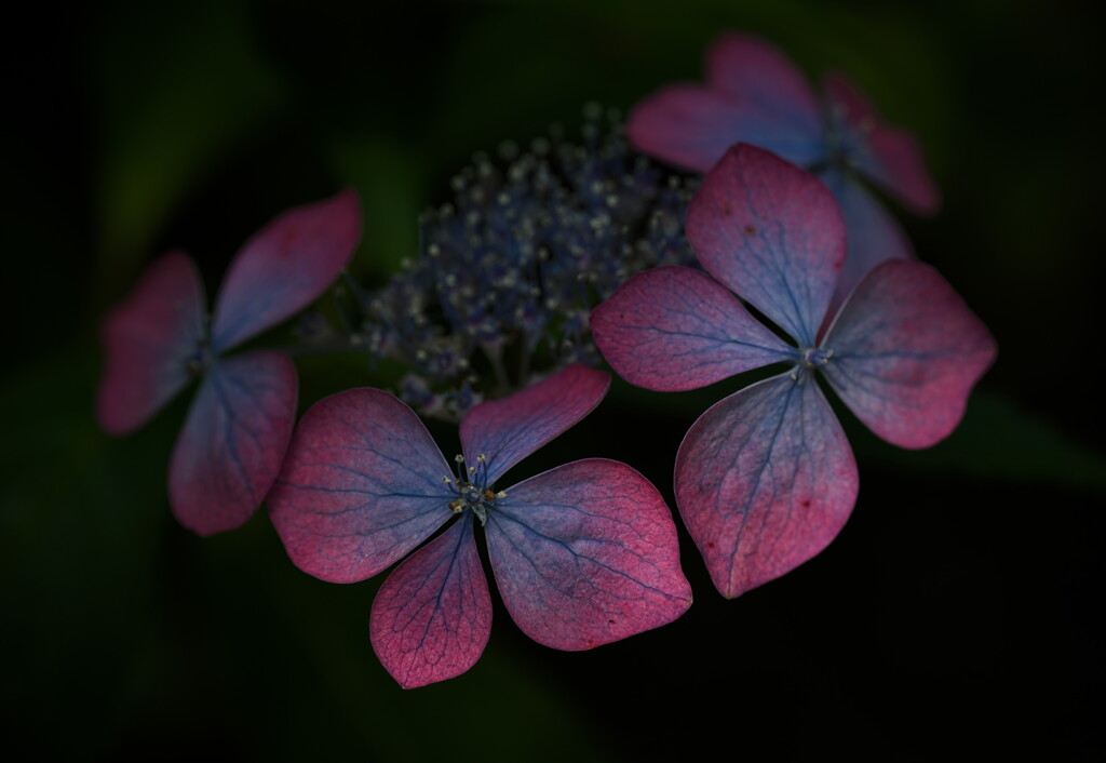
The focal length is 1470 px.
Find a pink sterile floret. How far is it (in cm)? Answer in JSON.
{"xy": [784, 416], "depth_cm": 14.7}
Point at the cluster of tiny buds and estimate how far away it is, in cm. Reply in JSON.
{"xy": [524, 264], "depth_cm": 17.2}
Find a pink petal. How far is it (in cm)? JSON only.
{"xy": [765, 482], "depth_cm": 14.4}
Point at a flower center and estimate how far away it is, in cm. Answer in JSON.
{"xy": [472, 489], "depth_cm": 14.4}
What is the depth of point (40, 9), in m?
0.211
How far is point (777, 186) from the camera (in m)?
0.151
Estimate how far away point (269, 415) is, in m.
0.150
